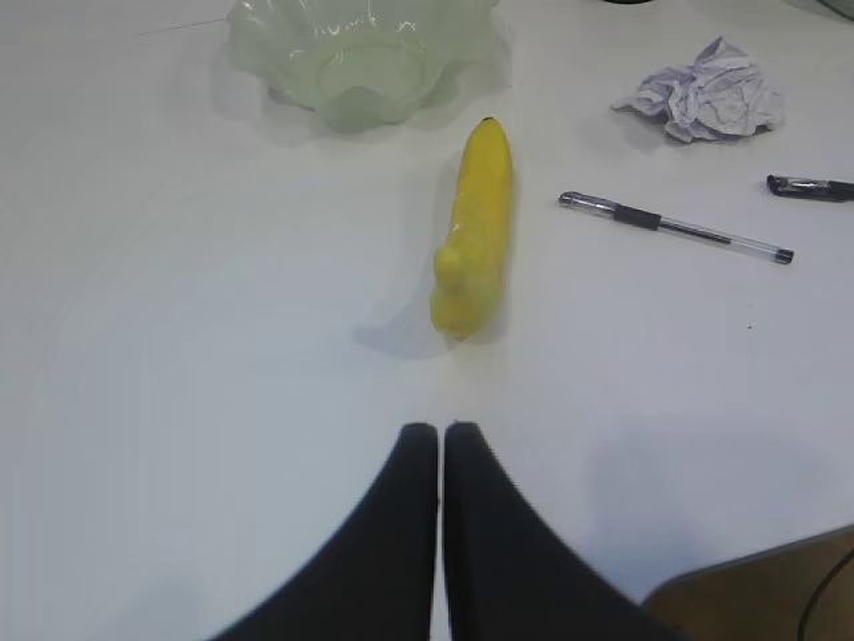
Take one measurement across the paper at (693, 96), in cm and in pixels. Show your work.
Physical size: about 6.5 cm
Edge pixels: (677, 66), (717, 140)
Size in pixels = sqrt((717 - 677)^2 + (140 - 66)^2) = 84 px
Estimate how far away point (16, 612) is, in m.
0.320
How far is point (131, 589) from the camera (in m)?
0.324
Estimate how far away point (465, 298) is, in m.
0.333
